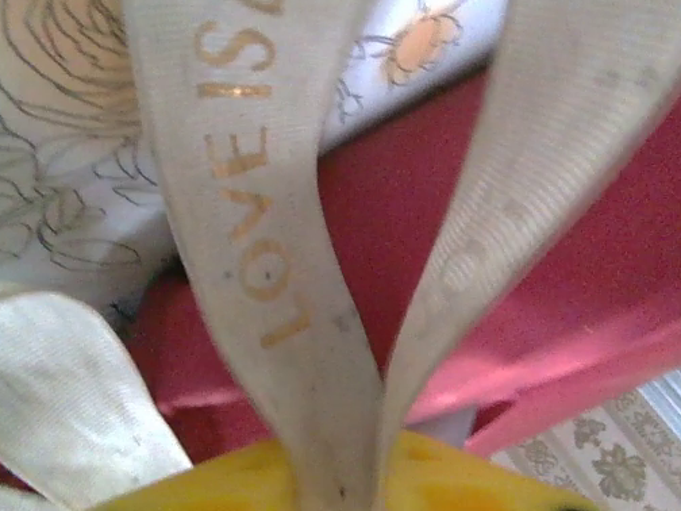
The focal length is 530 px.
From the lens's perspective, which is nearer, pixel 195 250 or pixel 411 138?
pixel 195 250

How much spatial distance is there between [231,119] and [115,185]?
0.83 inches

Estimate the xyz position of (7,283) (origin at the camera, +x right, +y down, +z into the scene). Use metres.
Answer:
(-0.052, 0.004, 0.080)

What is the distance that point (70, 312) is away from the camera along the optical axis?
78 mm

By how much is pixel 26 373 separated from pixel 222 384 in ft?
0.101

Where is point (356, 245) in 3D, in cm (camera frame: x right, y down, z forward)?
(0.3, -0.2, 10.3)

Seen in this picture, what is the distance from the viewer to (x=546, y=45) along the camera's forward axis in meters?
0.084

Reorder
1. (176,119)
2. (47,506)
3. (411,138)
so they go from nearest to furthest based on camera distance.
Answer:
(176,119) < (47,506) < (411,138)

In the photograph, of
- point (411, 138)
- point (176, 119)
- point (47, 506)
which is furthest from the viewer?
point (411, 138)

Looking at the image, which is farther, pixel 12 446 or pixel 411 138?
pixel 411 138

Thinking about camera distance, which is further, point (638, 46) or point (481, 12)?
point (481, 12)

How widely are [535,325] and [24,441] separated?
0.089 metres

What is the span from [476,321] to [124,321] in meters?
0.078

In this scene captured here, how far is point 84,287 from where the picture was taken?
0.315 feet

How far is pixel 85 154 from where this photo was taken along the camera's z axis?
0.226 ft

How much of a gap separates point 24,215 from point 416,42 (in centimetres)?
7.1

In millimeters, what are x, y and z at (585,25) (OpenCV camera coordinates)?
(37, -35, 80)

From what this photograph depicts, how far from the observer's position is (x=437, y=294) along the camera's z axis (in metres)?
0.086

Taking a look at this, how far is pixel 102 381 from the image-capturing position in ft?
0.284

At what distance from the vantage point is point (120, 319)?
0.382 feet

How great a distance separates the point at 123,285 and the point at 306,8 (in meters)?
0.066

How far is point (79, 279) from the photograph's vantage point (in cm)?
9.3

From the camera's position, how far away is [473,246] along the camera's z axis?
0.276 feet
